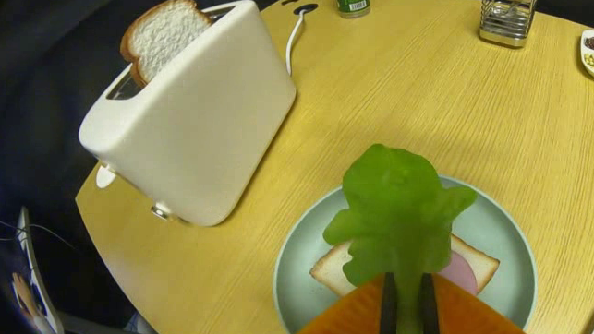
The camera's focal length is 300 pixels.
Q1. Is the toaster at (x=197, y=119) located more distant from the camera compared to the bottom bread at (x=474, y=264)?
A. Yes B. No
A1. A.

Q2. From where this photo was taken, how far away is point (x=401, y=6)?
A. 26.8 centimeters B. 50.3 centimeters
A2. B.

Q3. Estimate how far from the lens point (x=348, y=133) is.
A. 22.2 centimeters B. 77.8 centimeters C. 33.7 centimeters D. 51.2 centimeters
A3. C.

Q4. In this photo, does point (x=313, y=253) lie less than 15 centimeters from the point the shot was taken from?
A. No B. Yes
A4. A.

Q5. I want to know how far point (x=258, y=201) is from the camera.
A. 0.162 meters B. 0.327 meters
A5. B.

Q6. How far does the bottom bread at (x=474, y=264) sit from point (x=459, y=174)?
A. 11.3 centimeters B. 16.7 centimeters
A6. A.

